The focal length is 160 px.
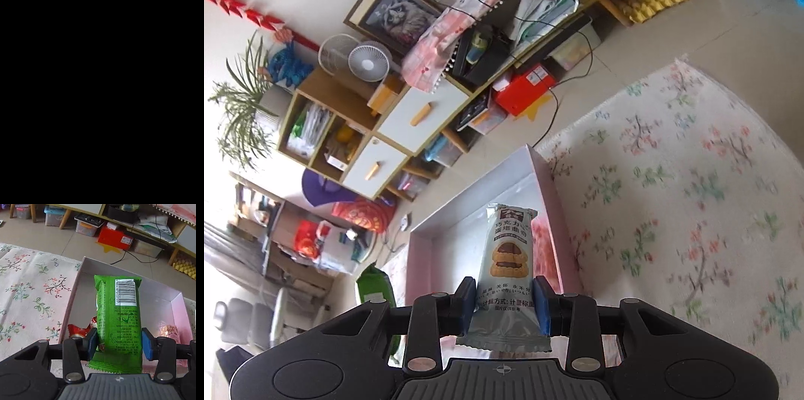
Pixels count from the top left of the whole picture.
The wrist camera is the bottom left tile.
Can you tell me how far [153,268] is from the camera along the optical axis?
97.4 cm

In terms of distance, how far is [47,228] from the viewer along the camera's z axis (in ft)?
3.005

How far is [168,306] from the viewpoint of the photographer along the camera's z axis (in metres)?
0.342

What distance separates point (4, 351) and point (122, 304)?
18.6 cm

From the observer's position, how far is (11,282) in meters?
0.258

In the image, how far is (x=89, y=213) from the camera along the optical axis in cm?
81.7

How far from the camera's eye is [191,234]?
2.609 ft

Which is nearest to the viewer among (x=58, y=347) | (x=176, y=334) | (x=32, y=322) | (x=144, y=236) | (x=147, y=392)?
(x=147, y=392)

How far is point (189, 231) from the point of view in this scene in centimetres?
78.4

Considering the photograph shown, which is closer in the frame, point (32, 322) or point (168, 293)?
point (32, 322)

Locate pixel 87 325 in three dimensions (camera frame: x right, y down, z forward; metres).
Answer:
(-0.018, 0.040, 0.260)

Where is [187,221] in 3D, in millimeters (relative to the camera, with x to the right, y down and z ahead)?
(538, -497, 736)

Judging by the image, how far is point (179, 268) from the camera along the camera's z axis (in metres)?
1.051

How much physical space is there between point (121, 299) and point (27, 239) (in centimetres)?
88.9

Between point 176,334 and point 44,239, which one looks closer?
point 176,334

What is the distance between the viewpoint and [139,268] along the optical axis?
0.923 metres

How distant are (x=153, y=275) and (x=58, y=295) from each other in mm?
793

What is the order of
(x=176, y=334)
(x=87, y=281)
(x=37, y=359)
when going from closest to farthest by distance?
(x=37, y=359) → (x=176, y=334) → (x=87, y=281)

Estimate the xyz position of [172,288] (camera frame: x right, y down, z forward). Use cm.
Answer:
(16.8, -2.9, 32.4)

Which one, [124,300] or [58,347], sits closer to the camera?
[58,347]

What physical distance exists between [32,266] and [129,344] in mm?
254

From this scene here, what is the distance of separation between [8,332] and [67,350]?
0.174 metres

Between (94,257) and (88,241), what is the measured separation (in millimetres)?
160
